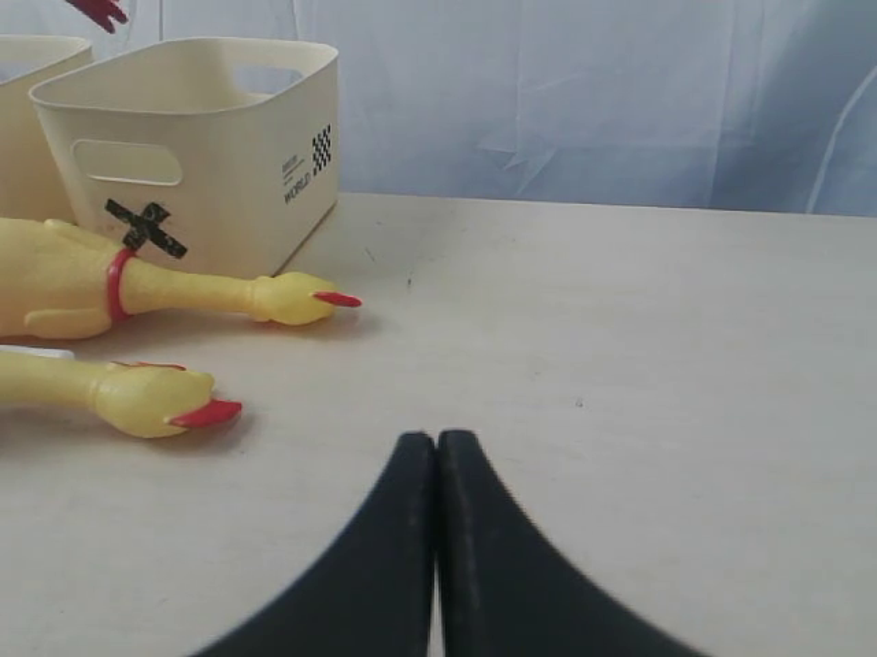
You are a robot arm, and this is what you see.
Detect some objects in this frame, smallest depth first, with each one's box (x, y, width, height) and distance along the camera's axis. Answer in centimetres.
yellow rubber chicken: [0, 349, 241, 89]; 36.6 cm
yellow rubber chicken: [0, 218, 360, 121]; 45.0 cm
beige plastic bin: [32, 37, 306, 241]; 48.3 cm

